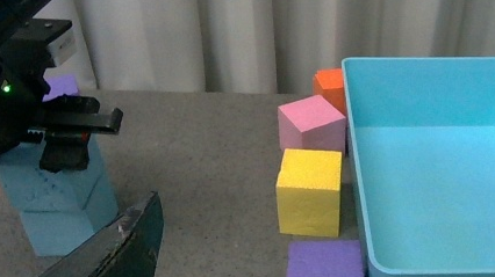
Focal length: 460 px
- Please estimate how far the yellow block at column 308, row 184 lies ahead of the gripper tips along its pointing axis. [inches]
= 10.1
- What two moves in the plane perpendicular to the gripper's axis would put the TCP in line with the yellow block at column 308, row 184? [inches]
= left: 0.2, down: 8.4
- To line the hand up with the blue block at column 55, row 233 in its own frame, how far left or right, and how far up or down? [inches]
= left: 9.4, down: 9.7
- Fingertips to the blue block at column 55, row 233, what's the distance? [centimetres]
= 41.2
